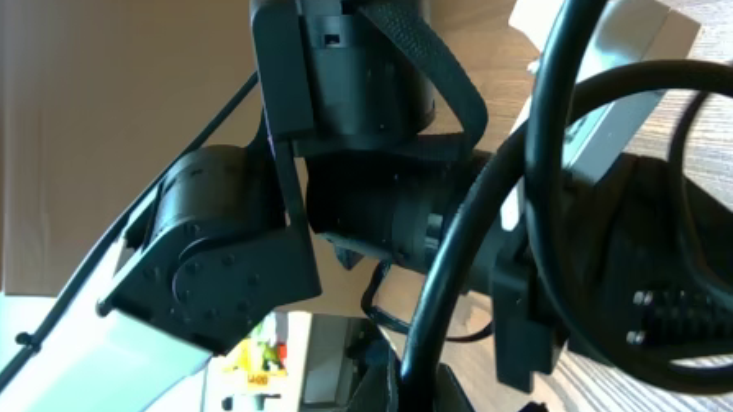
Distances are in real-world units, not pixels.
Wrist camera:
How much distance lies between the spot at <92, 299> and the spot at <604, 164>, point to point?
Answer: 20.0 cm.
Work out which of the spot at <228, 263> and the spot at <159, 156> is closer to the camera.
Answer: The spot at <228, 263>.
which one is more distant the spot at <92, 299> or the spot at <692, 330>
Answer: The spot at <92, 299>.
For this image, determine the depth of the spot at <99, 110>.
Answer: 81.3 cm.
depth of the spot at <604, 164>
Answer: 14.6 cm.
